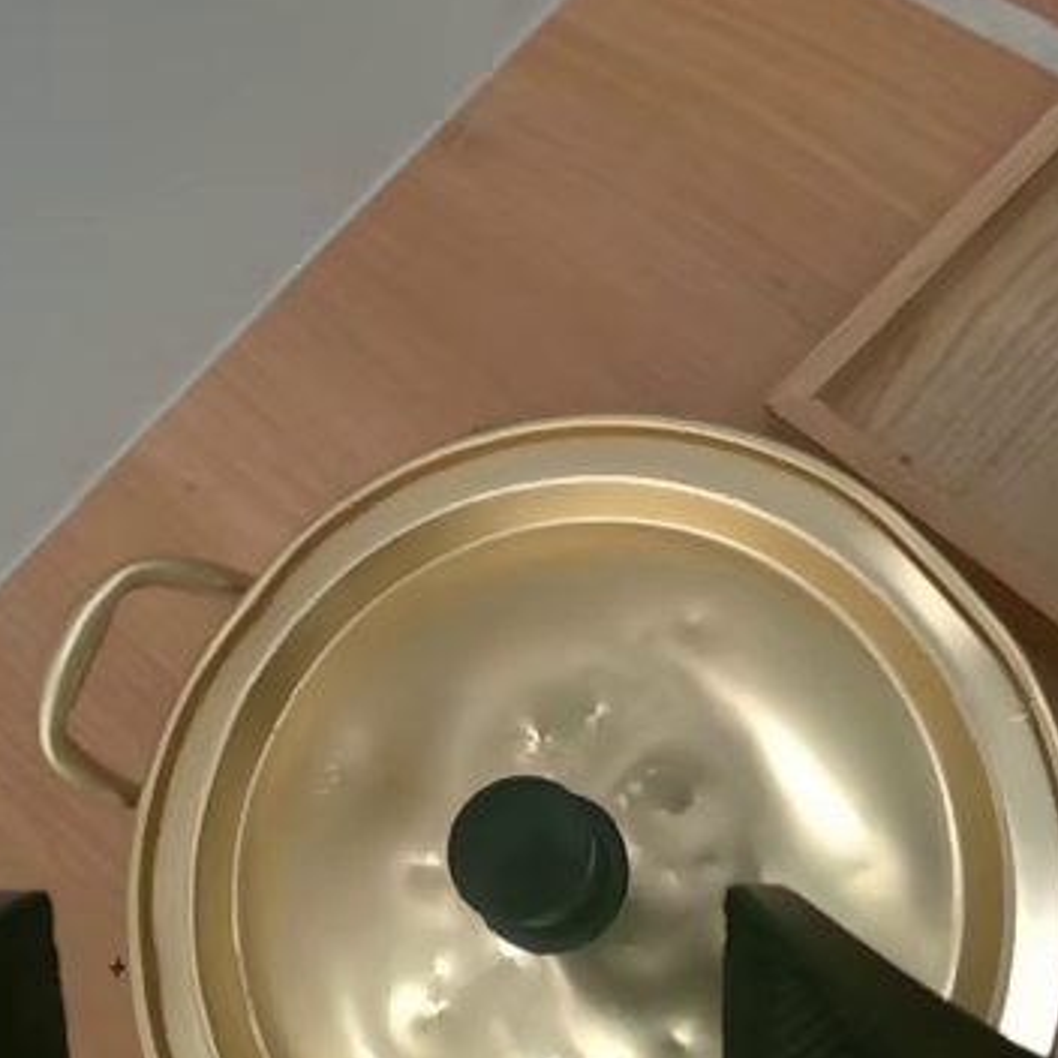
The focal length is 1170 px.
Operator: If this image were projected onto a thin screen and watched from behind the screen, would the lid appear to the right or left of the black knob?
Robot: left
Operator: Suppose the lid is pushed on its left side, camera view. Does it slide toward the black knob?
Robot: no
